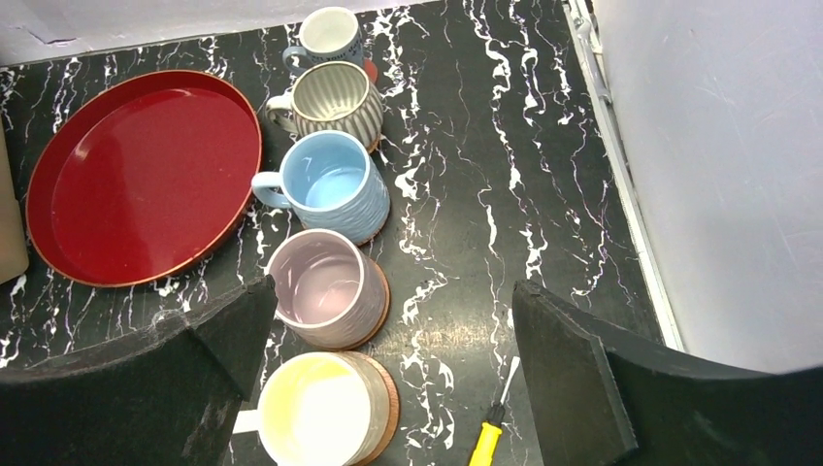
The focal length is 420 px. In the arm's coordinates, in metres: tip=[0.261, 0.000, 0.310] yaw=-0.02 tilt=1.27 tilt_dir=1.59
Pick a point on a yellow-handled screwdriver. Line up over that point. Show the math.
Yellow-handled screwdriver: pixel (489, 437)
Going straight down, the gripper lands at: (437, 369)
Gap right in the image ≈ 0.046 m
Gap up in the image ≈ -0.063 m
Image right, in the arm's axes = (cos(yaw), sin(yaw)) = (cos(-0.02), sin(-0.02)) = (1.000, -0.020)
Image up, in the arm's axes = (-sin(yaw), cos(yaw)) = (0.020, 1.000)
Move = gap right · image right + gap up · image up = 0.046 · (1.000, -0.020) + (-0.063) · (0.020, 1.000) = (0.045, -0.064) m
New position = tip + move = (0.261, 0.000) + (0.045, -0.064) = (0.306, -0.064) m
Length of the move = √(0.045² + (-0.064)²) = 0.078 m
Lined up already (within 0.02 m)? 0.078 ≥ 0.02, so no
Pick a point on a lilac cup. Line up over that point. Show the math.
Lilac cup: pixel (319, 283)
Going straight down, the gripper lands at: (437, 369)
Gap right in the image ≈ -0.119 m
Gap up in the image ≈ 0.085 m
Image right, in the arm's axes = (cos(yaw), sin(yaw)) = (cos(-0.02), sin(-0.02)) = (1.000, -0.020)
Image up, in the arm's axes = (-sin(yaw), cos(yaw)) = (0.020, 1.000)
Move = gap right · image right + gap up · image up = -0.119 · (1.000, -0.020) + 0.085 · (0.020, 1.000) = (-0.117, 0.087) m
New position = tip + move = (0.261, 0.000) + (-0.117, 0.087) = (0.144, 0.087) m
Length of the move = √((-0.117)² + 0.087²) = 0.146 m
Lined up already (within 0.02 m)? 0.146 ≥ 0.02, so no
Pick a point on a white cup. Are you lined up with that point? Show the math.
White cup: pixel (328, 34)
Going straight down, the gripper lands at: (437, 369)
Gap right in the image ≈ -0.105 m
Gap up in the image ≈ 0.359 m
Image right, in the arm's axes = (cos(yaw), sin(yaw)) = (cos(-0.02), sin(-0.02)) = (1.000, -0.020)
Image up, in the arm's axes = (-sin(yaw), cos(yaw)) = (0.020, 1.000)
Move = gap right · image right + gap up · image up = -0.105 · (1.000, -0.020) + 0.359 · (0.020, 1.000) = (-0.098, 0.361) m
New position = tip + move = (0.261, 0.000) + (-0.098, 0.361) = (0.163, 0.361) m
Length of the move = √((-0.098)² + 0.361²) = 0.374 m
Lined up (within 0.02 m)? 0.374 ≥ 0.02, so no
